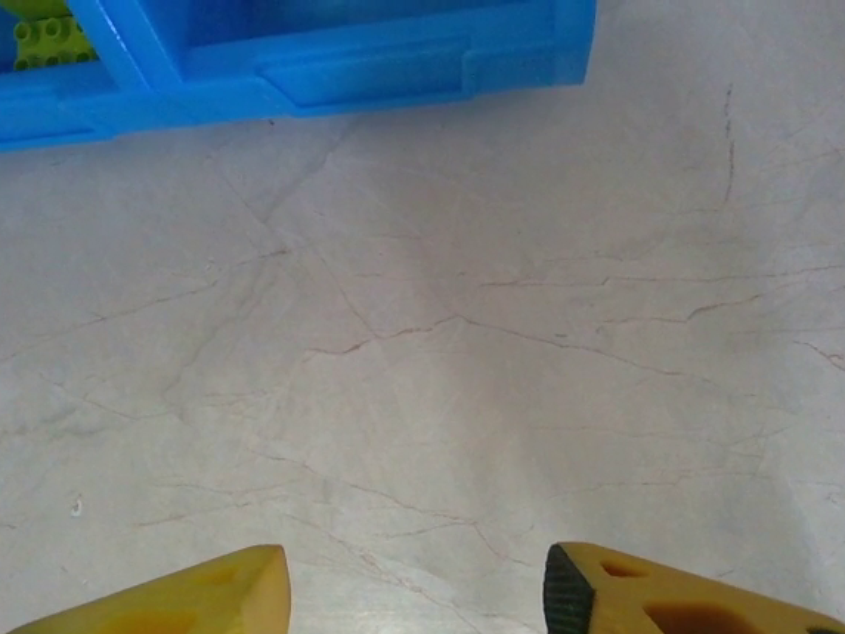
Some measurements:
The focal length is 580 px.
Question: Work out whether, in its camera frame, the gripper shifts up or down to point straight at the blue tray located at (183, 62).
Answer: Up.

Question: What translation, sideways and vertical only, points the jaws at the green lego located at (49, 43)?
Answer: Left: 168 millimeters and up: 85 millimeters.

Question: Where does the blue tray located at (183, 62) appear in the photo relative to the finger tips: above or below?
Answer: Above.

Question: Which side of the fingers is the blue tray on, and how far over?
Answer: Left: 82 millimeters.

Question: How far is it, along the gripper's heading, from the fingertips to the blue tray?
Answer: 162 millimeters.

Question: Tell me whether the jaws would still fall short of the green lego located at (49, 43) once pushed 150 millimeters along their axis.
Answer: Yes.

